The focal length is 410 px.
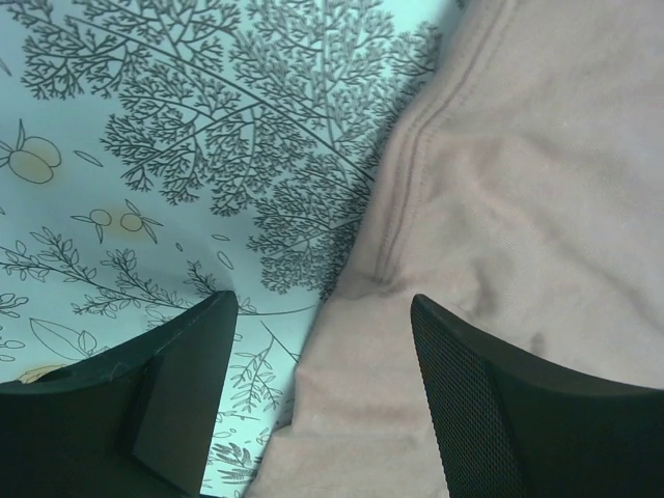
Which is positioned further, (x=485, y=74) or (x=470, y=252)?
(x=470, y=252)

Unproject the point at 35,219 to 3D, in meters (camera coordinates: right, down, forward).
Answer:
(-0.089, -0.010, 0.124)

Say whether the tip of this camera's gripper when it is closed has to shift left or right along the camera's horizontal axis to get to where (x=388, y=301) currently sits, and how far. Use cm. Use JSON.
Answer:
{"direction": "right", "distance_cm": 2.8}

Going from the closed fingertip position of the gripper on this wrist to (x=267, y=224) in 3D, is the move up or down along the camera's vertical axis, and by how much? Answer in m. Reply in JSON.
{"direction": "up", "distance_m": 0.028}

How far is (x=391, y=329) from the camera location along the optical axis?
0.178 meters

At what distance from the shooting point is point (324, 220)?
0.470ft

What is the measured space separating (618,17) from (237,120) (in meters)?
0.119

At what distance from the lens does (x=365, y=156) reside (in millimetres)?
132

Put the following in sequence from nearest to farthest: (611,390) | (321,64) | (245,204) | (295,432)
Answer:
(611,390)
(321,64)
(245,204)
(295,432)

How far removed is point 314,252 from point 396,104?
5.8cm

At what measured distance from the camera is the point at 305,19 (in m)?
0.106

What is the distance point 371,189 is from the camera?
0.458ft

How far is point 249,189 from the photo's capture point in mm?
131

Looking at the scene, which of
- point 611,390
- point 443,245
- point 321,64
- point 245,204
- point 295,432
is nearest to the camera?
point 611,390

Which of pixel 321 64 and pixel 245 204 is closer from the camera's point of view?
pixel 321 64

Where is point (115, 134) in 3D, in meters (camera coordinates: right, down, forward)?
(-0.059, -0.033, 0.114)

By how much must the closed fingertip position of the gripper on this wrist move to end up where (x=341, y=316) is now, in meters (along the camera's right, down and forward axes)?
(0.009, 0.008, 0.019)

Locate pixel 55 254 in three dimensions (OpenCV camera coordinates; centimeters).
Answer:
(-8.8, 0.1, 13.2)

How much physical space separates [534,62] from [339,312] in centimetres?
11.0

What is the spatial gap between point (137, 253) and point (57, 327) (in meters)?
0.046

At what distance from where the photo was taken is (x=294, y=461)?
0.225 metres

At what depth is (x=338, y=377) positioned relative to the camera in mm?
191

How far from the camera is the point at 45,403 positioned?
0.165 ft

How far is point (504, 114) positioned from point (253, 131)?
0.263ft

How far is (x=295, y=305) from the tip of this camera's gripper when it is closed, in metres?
0.018

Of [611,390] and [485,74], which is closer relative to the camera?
[611,390]
